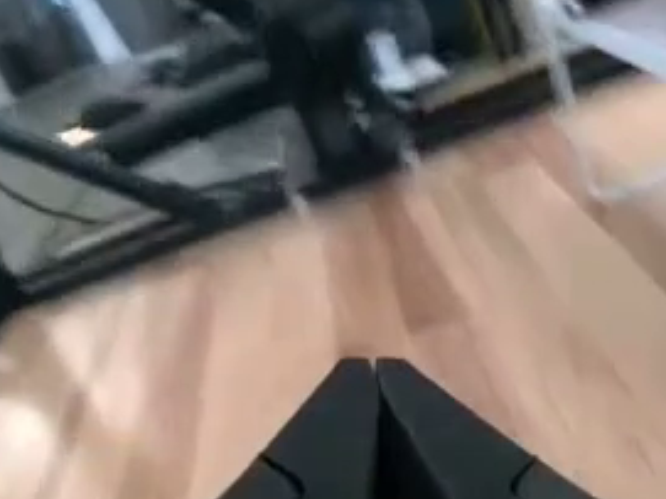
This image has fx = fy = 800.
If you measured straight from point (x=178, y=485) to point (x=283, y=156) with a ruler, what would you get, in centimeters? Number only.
44
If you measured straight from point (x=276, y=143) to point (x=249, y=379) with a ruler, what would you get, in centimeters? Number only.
43
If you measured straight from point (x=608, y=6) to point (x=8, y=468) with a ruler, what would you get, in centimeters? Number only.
44
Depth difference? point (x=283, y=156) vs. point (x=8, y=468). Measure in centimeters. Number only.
30
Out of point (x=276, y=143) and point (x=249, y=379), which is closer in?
point (x=249, y=379)
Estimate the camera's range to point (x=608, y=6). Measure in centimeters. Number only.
38
